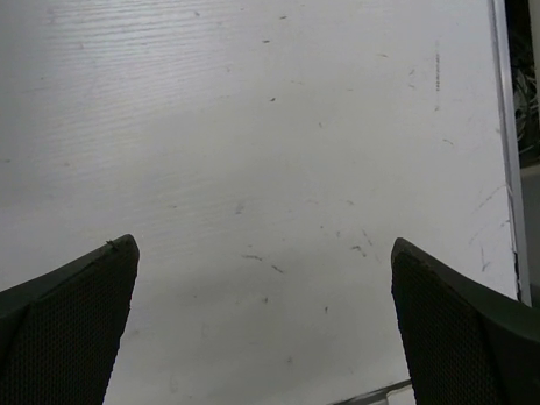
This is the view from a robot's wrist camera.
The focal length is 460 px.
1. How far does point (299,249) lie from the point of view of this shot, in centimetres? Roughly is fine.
I'd say 36 centimetres.
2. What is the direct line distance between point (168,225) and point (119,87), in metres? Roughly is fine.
That's roughly 0.10 metres.
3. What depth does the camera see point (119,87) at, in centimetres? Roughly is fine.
Close to 31 centimetres.
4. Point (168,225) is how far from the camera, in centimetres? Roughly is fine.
I'd say 33 centimetres.
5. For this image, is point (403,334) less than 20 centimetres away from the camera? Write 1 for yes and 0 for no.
1
